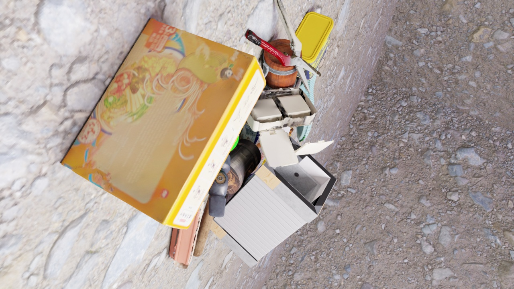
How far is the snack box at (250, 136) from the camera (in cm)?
93.0
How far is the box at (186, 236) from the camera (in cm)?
73.6
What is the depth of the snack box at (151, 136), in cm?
42.1
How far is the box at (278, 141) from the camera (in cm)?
75.2
